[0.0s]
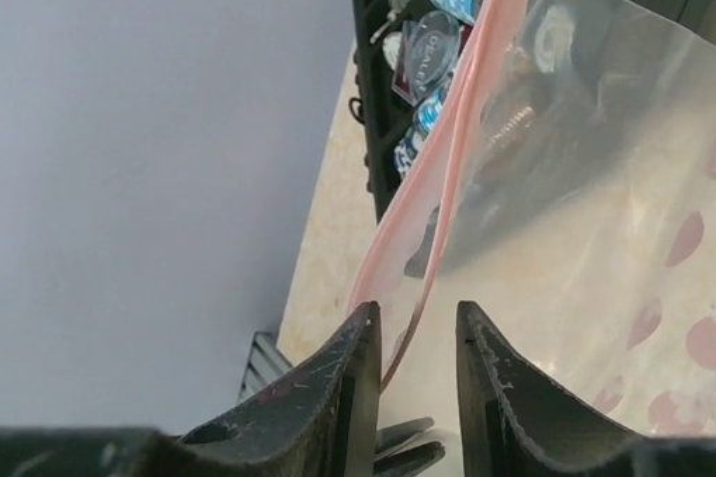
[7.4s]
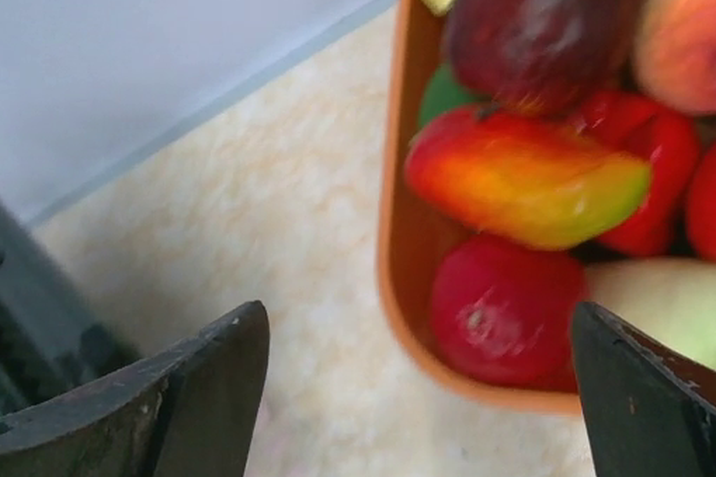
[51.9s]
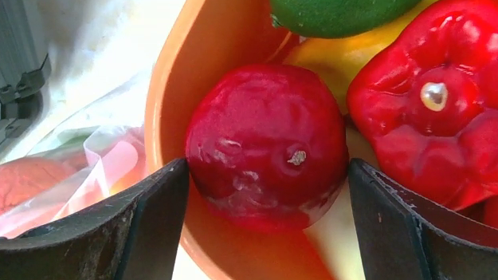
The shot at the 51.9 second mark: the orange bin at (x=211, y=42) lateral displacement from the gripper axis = 2.6 cm to the left
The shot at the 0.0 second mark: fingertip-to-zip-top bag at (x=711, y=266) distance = 22.2 cm
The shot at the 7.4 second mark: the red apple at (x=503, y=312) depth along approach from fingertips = 6.0 cm
